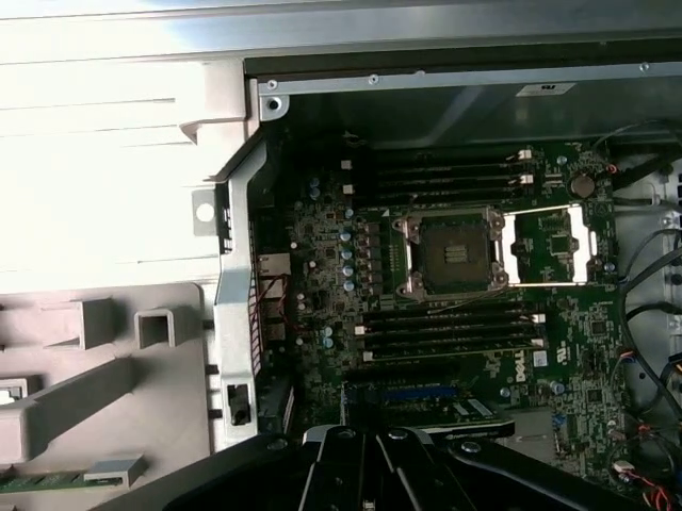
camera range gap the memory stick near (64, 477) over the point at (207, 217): 132 mm
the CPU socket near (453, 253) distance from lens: 357 mm
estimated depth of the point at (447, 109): 276 mm
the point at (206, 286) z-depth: 371 mm
